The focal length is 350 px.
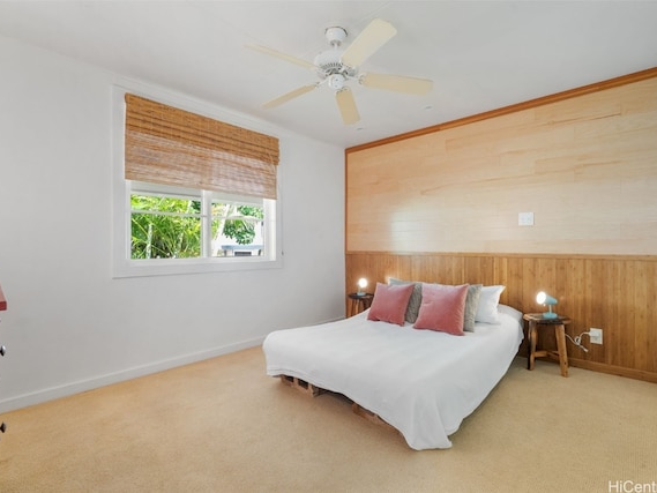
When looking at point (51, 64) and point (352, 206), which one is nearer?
point (51, 64)

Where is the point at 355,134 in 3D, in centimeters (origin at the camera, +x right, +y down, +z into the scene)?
(34, -144, 452)

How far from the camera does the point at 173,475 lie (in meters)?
1.82

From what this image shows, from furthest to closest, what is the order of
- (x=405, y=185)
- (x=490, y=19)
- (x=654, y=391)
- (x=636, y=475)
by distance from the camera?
(x=405, y=185)
(x=654, y=391)
(x=490, y=19)
(x=636, y=475)

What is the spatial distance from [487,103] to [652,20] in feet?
4.53

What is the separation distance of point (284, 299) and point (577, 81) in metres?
3.69

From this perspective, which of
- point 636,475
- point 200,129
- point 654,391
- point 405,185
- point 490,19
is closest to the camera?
point 636,475

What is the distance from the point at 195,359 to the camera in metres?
3.52

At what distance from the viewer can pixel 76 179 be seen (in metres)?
2.81

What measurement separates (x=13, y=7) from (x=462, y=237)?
4.12 meters

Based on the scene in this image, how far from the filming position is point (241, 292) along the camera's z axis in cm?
393

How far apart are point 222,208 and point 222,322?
4.05 ft

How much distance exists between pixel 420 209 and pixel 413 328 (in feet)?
5.64

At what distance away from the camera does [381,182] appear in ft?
15.5

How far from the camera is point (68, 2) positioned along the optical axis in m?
2.12

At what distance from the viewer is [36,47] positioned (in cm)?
261

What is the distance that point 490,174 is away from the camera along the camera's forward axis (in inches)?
148

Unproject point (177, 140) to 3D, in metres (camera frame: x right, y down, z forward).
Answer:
(-1.43, -1.00, 3.35)

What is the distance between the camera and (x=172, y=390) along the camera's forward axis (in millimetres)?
2847

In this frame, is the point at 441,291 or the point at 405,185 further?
the point at 405,185

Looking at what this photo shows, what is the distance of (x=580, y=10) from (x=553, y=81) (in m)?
1.01

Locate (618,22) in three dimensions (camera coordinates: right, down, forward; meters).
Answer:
(1.87, -1.44, 2.25)
